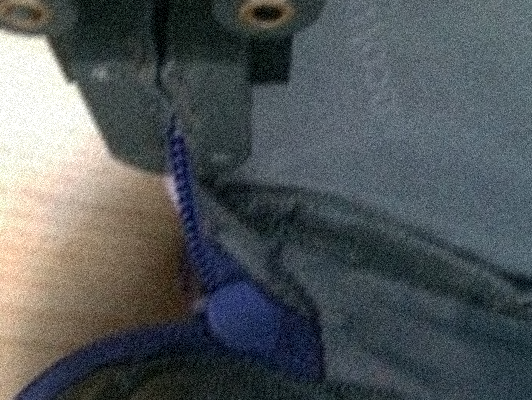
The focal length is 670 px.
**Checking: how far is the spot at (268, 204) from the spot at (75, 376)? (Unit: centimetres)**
4.8

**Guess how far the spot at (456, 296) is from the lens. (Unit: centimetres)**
15.6

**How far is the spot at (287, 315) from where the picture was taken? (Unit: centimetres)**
10.6

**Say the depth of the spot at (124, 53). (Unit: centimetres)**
7.7

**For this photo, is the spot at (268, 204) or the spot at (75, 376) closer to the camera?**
spot at (75, 376)

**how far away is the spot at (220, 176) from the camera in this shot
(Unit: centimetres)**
12.4

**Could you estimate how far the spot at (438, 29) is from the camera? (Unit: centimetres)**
12.2

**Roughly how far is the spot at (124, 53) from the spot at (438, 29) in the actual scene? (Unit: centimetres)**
6.7

